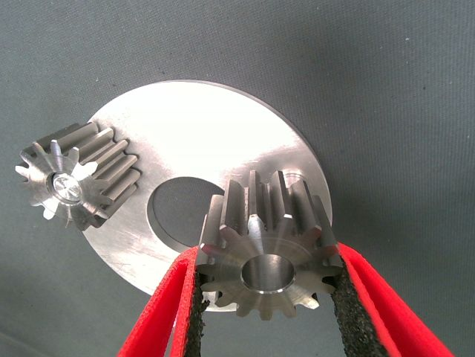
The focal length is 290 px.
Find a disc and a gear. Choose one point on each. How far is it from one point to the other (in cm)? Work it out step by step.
Disc: at (203, 130), depth ~ 12.7 cm
Gear: at (272, 242), depth ~ 7.7 cm
Difference in the image plane ~ 4.6 cm
Depth difference = 12.7 - 7.7 = 5.0 cm
Total distance = sqrt(difference in the image plane**2 + depth difference**2) = sqrt(4.6**2 + 5.0**2) = 6.8 cm
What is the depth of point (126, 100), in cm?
12.6
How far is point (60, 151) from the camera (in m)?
0.11
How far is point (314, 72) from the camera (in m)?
0.11
